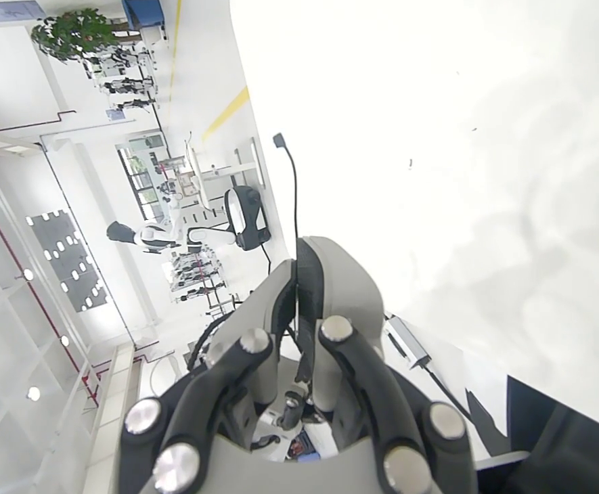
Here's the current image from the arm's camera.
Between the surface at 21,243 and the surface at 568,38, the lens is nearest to the surface at 568,38.
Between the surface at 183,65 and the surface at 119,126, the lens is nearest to the surface at 183,65.
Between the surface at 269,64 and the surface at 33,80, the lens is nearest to the surface at 269,64.
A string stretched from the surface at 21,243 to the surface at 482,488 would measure seven hundred sixty-eight centimetres.
